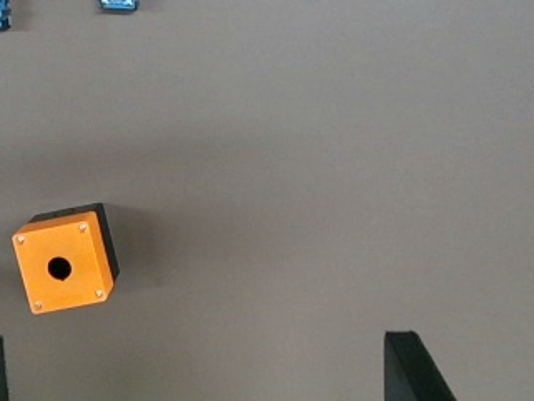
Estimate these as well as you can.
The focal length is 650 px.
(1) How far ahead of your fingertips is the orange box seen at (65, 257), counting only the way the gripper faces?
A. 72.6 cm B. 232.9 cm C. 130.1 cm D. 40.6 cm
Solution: D
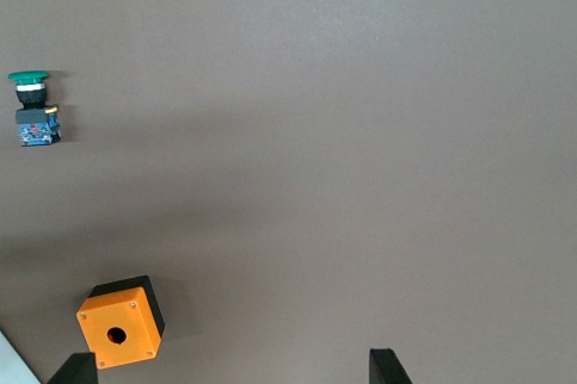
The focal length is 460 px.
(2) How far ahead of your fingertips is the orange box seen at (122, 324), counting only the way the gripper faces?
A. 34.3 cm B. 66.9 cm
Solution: A
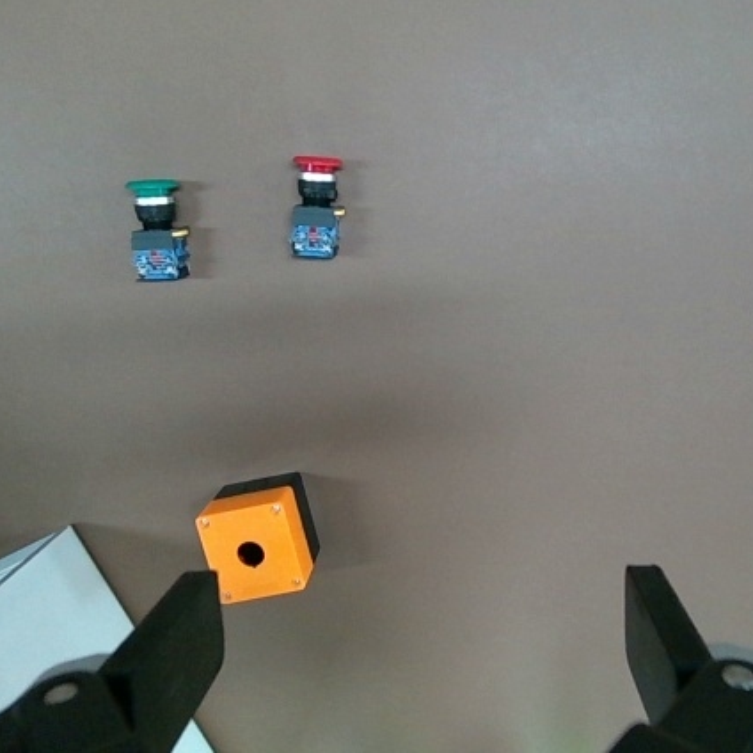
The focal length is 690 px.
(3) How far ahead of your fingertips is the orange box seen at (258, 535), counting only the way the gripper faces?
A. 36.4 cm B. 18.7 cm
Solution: A
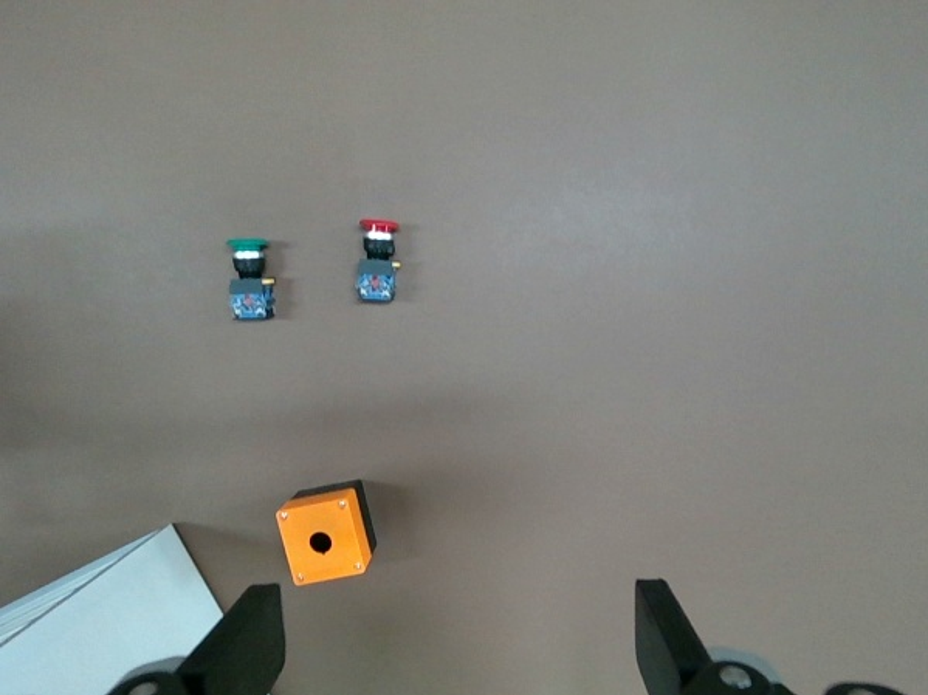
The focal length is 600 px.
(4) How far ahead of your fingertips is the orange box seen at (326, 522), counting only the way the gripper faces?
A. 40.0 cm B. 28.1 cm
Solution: A
